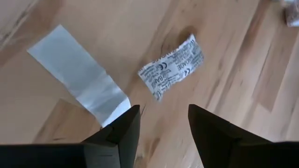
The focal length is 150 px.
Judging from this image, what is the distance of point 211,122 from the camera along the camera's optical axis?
0.07m

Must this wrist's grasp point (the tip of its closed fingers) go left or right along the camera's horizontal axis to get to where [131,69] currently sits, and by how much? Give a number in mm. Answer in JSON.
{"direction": "left", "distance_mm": 28}

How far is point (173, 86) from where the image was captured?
0.461ft

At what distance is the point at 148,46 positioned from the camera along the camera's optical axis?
0.432ft

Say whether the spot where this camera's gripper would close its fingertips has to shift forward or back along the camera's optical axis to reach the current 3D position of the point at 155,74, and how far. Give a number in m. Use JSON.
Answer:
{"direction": "forward", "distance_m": 0.019}

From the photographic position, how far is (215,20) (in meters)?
0.16

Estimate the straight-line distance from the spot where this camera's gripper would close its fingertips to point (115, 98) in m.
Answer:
0.04

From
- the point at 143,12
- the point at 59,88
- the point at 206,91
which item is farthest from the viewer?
the point at 206,91

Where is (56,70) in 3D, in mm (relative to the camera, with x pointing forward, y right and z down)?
(105, -67, -10)

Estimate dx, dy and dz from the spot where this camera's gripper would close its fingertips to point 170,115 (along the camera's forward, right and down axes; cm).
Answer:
(3.0, 0.6, 1.1)

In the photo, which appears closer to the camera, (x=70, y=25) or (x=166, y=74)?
(x=70, y=25)

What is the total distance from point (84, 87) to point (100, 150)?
0.08 m

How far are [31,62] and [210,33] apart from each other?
0.518 feet

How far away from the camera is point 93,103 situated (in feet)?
0.36

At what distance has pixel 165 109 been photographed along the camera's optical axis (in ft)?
0.45

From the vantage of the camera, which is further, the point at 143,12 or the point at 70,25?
the point at 143,12

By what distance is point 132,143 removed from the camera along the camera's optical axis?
0.08 m

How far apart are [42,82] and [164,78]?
0.09 metres

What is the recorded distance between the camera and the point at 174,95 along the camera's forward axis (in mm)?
141

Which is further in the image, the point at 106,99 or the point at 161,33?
the point at 161,33

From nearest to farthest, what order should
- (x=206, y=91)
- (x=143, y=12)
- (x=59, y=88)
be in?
(x=59, y=88) → (x=143, y=12) → (x=206, y=91)

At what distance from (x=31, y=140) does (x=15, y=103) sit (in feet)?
0.09

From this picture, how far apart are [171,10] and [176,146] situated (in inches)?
5.01

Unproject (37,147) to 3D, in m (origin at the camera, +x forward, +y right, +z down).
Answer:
(0.034, -0.026, 0.014)

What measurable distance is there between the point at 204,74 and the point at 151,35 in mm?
67

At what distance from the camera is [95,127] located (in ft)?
0.38

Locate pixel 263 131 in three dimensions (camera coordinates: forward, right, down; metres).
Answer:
(0.188, 0.139, 0.059)
